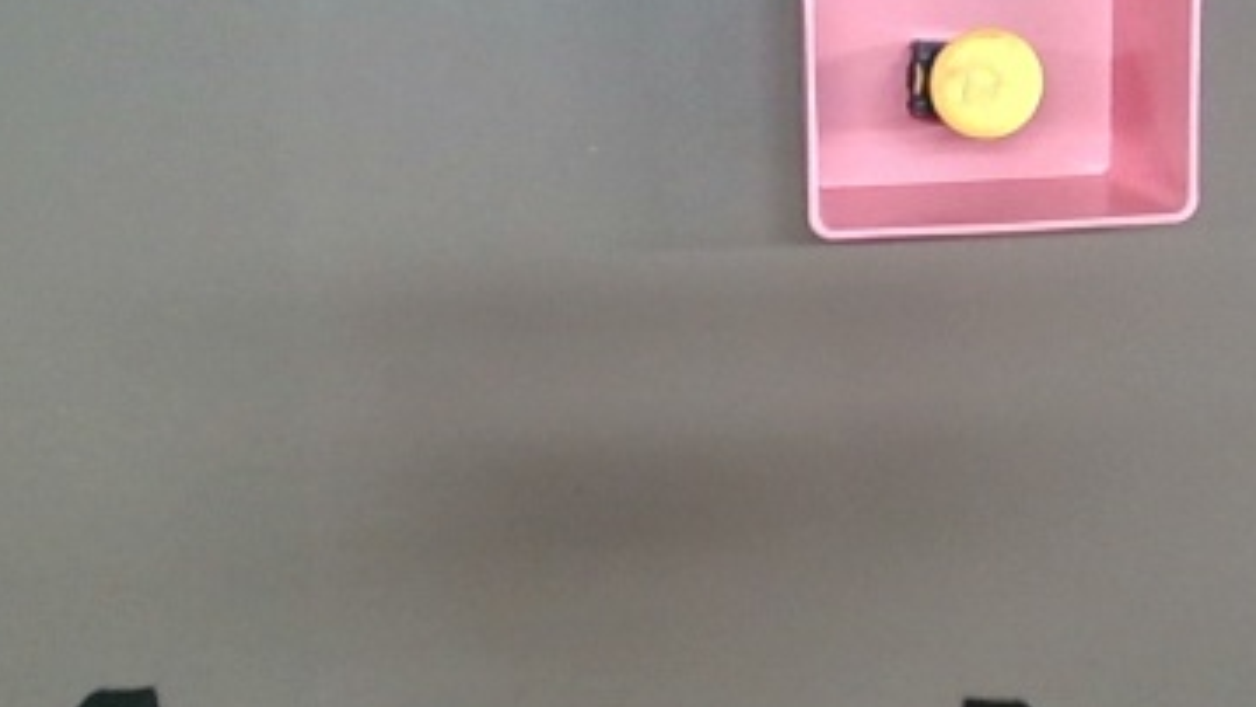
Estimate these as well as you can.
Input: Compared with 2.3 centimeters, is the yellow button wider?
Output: Yes.
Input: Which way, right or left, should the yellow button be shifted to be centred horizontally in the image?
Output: Left.
